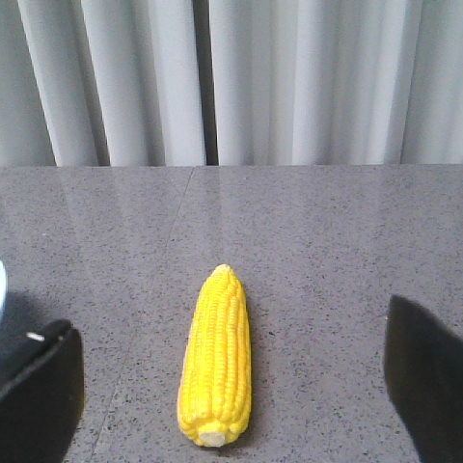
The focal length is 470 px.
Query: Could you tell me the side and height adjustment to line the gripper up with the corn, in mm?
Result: left 12 and down 140
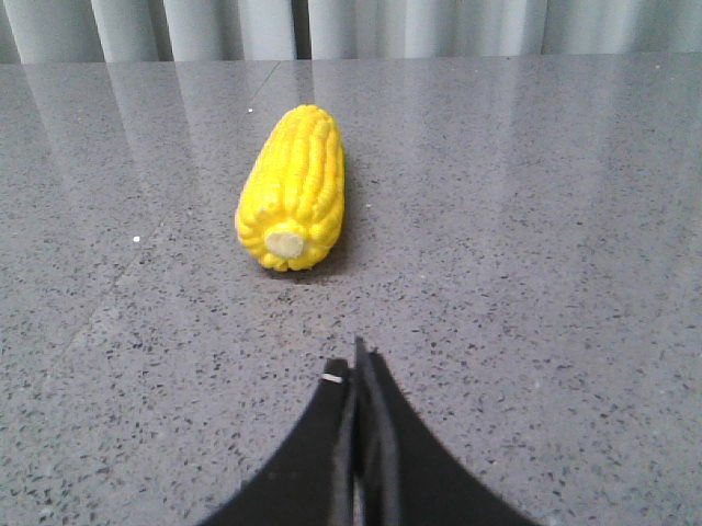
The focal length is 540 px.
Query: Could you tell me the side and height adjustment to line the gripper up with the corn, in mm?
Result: left 28 and up 11
